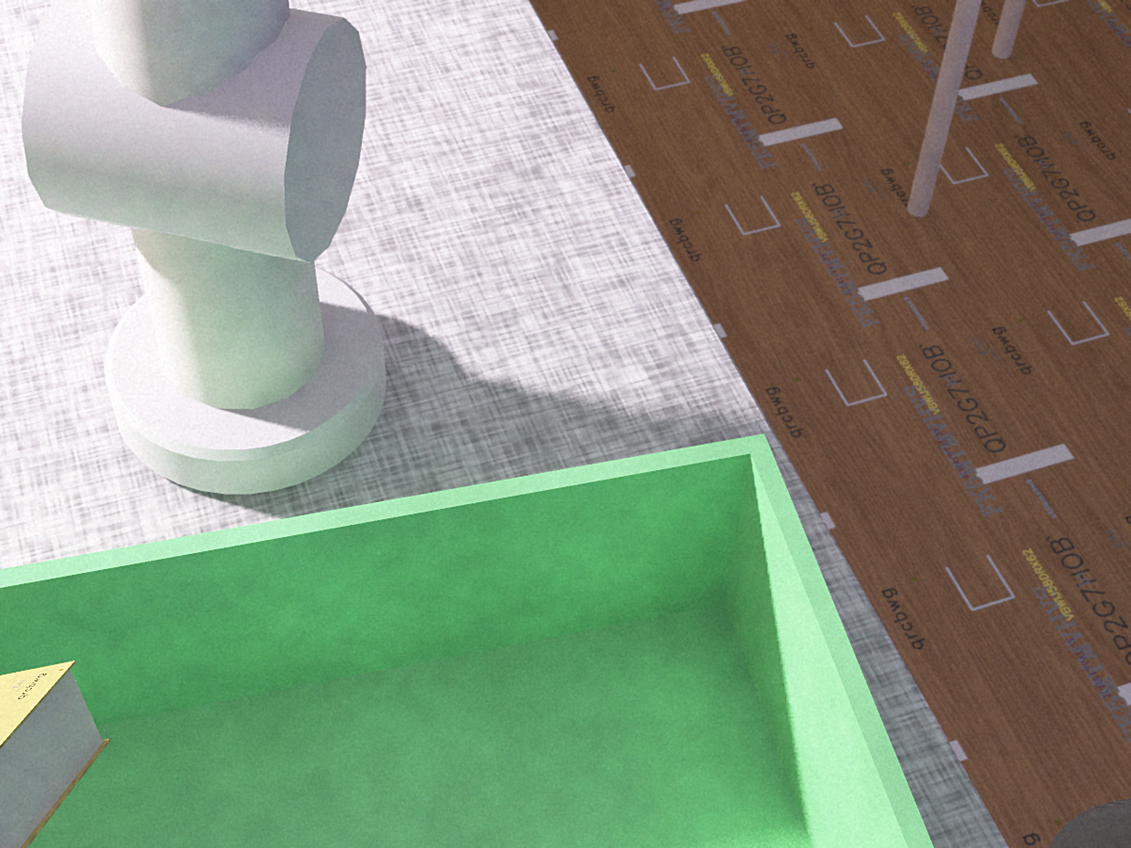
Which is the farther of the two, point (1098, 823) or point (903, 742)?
point (903, 742)

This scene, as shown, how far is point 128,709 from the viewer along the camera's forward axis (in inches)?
30.59

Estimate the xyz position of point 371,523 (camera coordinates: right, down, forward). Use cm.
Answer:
(-8.1, 4.2, 71.4)

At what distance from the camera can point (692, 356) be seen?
3.079 feet

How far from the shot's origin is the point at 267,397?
860 millimetres

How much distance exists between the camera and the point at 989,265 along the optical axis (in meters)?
2.230

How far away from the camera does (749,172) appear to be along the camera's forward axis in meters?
2.334

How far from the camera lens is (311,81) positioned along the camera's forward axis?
72.3 centimetres

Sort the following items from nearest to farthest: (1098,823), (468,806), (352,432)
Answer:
(1098,823), (468,806), (352,432)

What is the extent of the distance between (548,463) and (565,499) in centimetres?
15.5

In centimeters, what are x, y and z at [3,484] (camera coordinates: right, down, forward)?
(-28.7, 3.1, 87.1)

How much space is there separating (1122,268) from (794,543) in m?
1.667

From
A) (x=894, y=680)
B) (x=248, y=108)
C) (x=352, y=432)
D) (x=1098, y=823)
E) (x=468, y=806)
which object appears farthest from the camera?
(x=352, y=432)

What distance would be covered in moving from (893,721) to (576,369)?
0.856ft

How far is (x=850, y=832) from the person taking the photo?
69.1 centimetres

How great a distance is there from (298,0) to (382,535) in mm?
537

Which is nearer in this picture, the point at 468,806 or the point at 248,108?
the point at 248,108

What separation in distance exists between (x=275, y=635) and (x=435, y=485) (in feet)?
0.482

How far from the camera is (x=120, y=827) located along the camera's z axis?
2.455 feet

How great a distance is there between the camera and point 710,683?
2.632ft

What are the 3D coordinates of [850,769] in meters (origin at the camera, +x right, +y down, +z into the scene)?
(0.113, 0.137, 0.677)

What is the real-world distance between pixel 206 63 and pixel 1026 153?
186.1 cm
